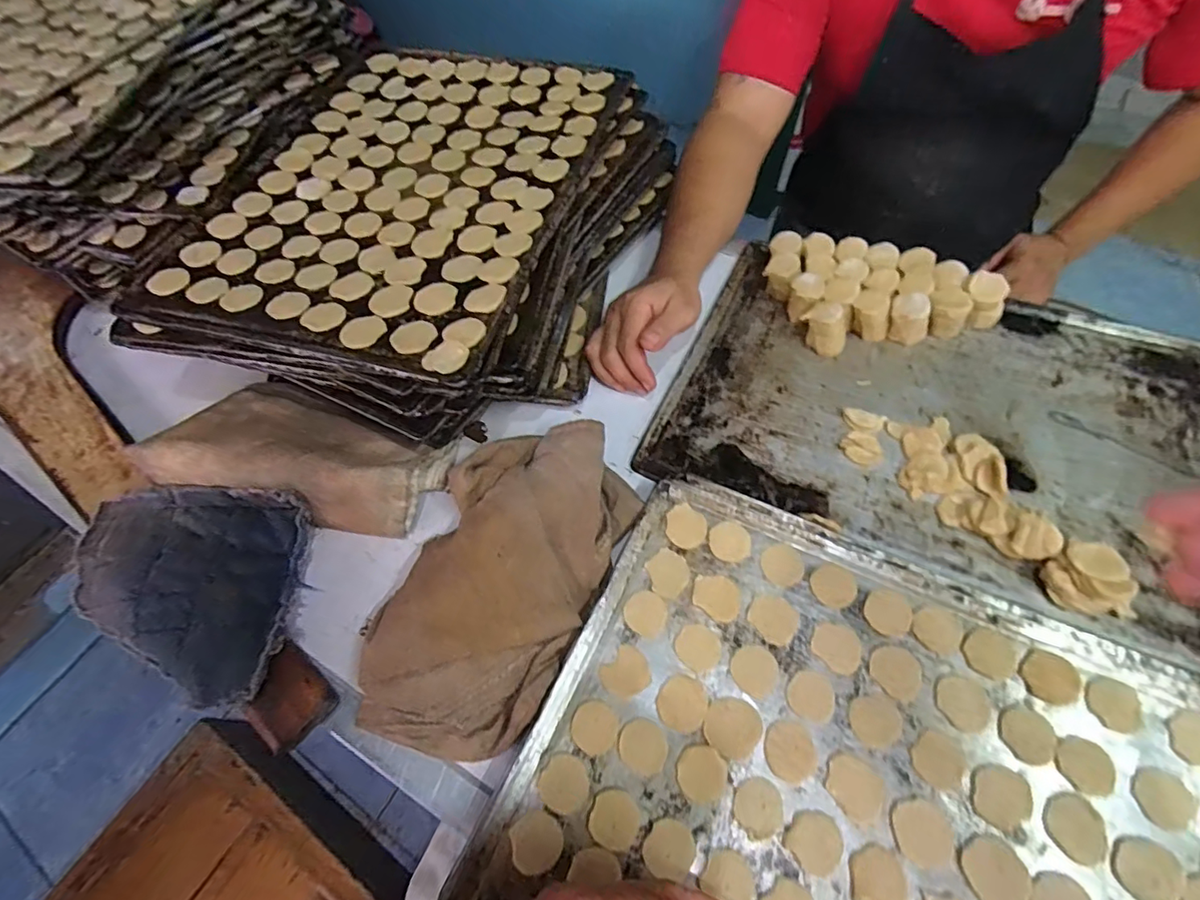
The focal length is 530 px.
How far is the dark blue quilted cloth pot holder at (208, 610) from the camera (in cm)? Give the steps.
Opposite edges: (74, 564), (305, 564)
Physical span ≈ 17.8 cm
Apparent span = 305 - 74 = 231 px
Depth = focal length × physical span / apparent span = 530 × 17.8 / 231 = 40.8 cm
